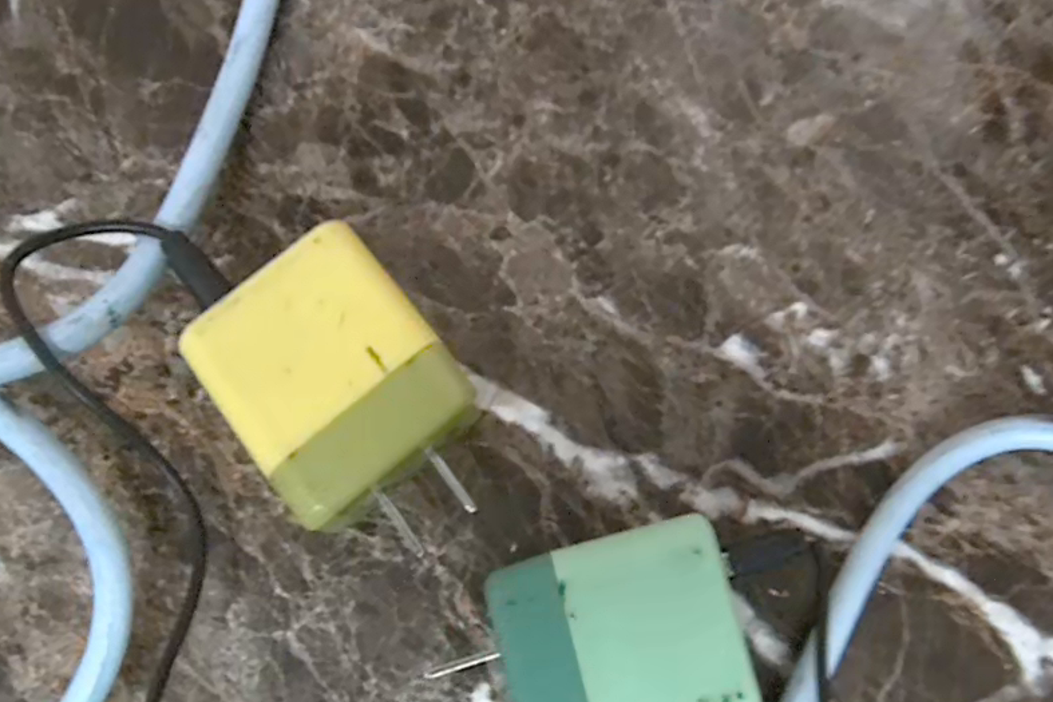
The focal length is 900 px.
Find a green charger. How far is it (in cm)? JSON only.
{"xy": [624, 655], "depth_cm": 17.0}
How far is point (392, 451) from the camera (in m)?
0.175
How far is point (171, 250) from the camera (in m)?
0.184
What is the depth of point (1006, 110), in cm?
22.1
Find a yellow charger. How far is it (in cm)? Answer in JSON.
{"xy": [325, 372], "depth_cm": 17.5}
